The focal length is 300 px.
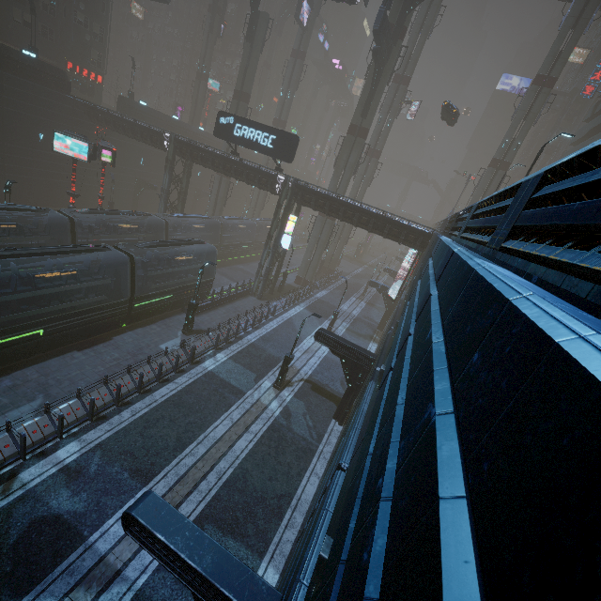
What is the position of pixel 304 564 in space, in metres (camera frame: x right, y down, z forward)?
(0.08, 4.86, 5.52)

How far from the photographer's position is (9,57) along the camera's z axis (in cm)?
2709

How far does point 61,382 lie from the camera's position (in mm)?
14211

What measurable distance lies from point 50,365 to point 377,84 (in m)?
35.8

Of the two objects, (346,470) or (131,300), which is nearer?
(346,470)

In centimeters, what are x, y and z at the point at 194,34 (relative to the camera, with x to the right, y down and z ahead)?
(-2307, -5814, 6562)

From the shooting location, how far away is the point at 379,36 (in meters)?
25.3

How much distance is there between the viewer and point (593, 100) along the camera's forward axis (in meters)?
50.9

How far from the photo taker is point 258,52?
3475 cm

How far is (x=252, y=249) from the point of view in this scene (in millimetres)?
44344

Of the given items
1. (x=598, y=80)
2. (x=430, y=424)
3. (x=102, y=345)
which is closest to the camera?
(x=430, y=424)

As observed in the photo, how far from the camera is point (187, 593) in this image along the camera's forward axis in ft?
29.8

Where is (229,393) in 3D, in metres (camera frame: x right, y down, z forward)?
(-4.06, 5.35, 17.22)

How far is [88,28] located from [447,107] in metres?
45.5

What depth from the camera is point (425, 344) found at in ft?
12.8

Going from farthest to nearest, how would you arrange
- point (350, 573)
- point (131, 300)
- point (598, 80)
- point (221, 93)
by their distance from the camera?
1. point (221, 93)
2. point (598, 80)
3. point (131, 300)
4. point (350, 573)

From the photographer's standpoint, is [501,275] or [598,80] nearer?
[501,275]

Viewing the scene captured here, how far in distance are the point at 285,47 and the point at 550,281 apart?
9406 centimetres

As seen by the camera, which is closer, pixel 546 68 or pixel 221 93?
pixel 546 68

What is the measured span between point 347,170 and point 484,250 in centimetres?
3129

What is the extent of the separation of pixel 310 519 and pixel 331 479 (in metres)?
1.65

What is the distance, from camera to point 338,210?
25.1m

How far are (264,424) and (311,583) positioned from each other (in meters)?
11.4
